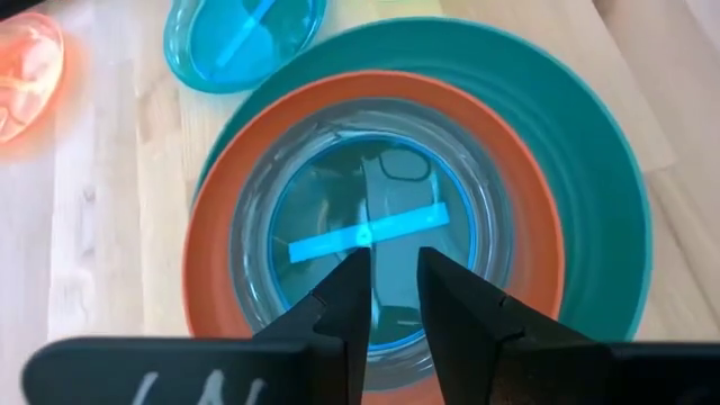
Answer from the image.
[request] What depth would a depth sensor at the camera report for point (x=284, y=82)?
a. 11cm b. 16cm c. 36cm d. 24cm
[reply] d.
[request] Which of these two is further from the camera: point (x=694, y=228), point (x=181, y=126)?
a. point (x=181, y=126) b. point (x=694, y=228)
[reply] a.
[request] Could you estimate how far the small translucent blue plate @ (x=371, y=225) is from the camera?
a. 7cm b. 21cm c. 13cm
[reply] b.
